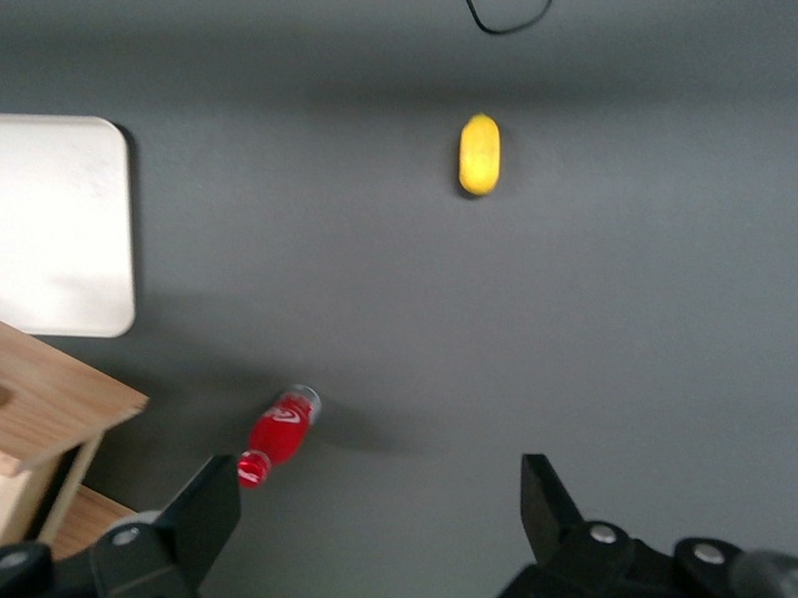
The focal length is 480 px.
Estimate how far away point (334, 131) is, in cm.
57.8
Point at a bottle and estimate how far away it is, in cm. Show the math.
Position in the image: (281, 429)
Edge pixels: (255, 424), (297, 449)
Size in pixels = √((297 - 255)² + (449 - 424)²) = 49 px
Actual size ≈ 5.2 cm
Distance from the camera = focal length · actual size / size in pixels = 480 · 5.2 / 49 = 50.9 cm
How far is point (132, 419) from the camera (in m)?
0.629
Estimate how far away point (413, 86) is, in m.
0.569
